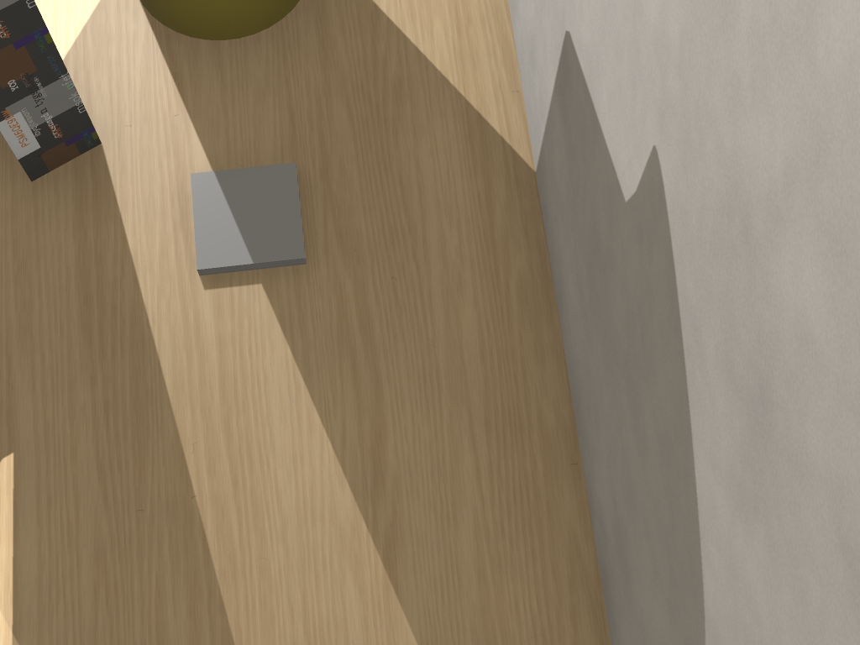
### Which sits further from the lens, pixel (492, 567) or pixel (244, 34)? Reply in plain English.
Pixel (244, 34), it's more distant.

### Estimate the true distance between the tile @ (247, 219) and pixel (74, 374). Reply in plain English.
It's about 10.0 centimetres.

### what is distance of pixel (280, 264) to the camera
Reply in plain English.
It's 54.2 centimetres away.

